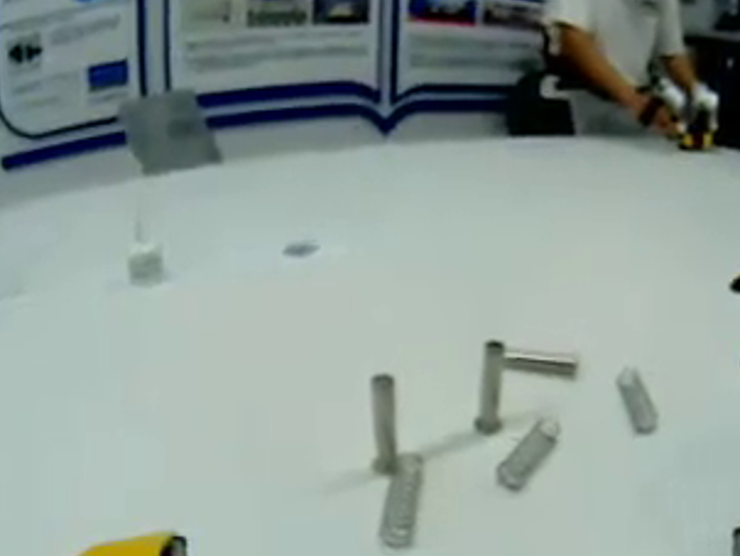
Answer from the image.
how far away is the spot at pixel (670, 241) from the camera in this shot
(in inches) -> 23.1
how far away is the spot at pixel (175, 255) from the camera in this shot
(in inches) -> 22.9
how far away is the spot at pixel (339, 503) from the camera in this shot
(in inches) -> 9.8
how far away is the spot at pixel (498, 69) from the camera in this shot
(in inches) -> 99.0
